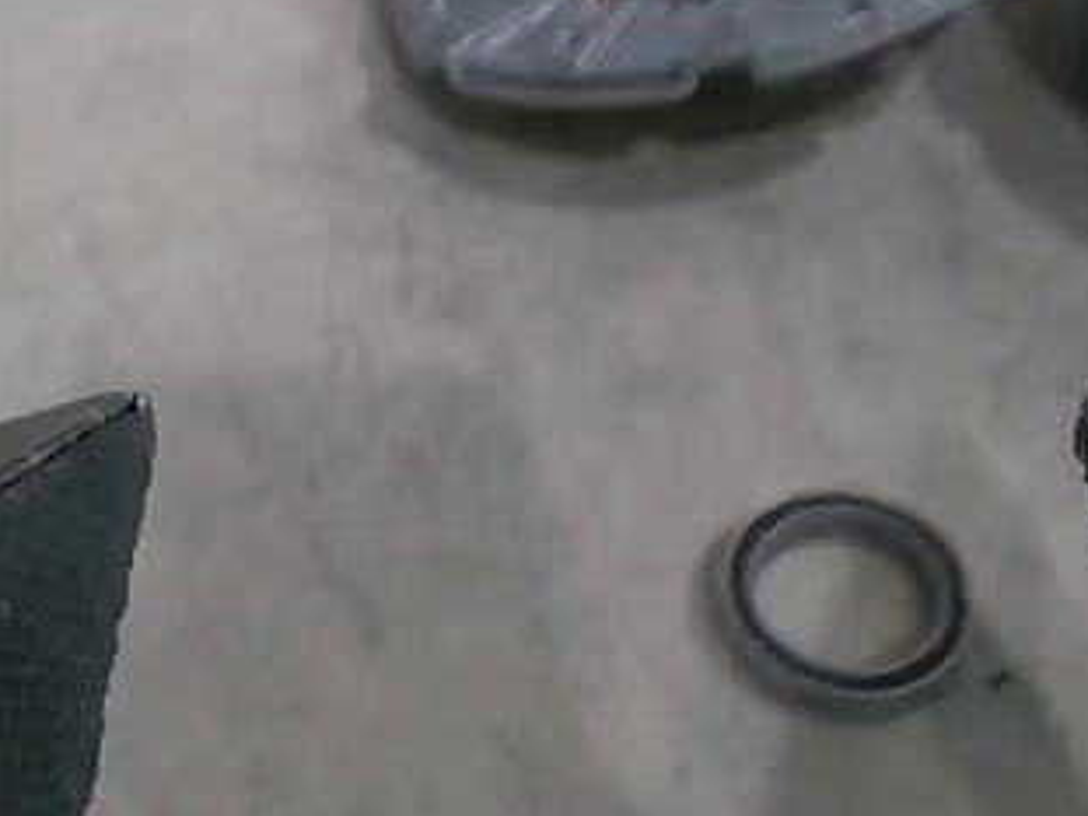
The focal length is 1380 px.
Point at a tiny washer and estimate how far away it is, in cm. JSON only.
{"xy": [802, 520], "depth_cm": 12.1}
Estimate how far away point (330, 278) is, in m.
0.15
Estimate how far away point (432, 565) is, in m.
0.12
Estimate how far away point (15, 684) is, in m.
0.08
